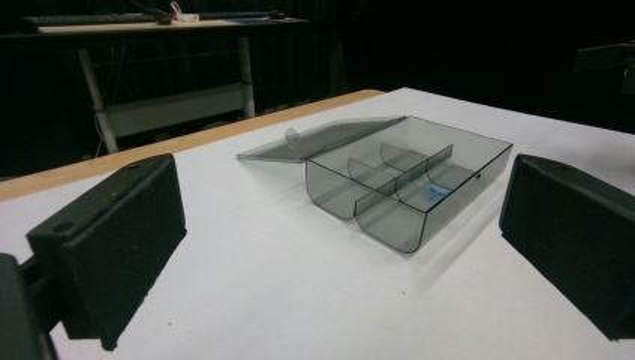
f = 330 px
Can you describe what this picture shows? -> A clear grey plastic box with dividers and an open lid sits on a white surface between two black gripper fingers, with a desk in the dark background.
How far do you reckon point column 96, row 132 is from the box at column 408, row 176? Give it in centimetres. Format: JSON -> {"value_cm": 192.1}
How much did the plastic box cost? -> The photo can't tell us its price.
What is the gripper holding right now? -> Nothing, its jaws are empty.
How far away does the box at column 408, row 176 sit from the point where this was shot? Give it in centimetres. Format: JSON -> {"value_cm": 32.9}
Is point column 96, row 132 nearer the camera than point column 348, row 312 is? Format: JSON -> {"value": false}
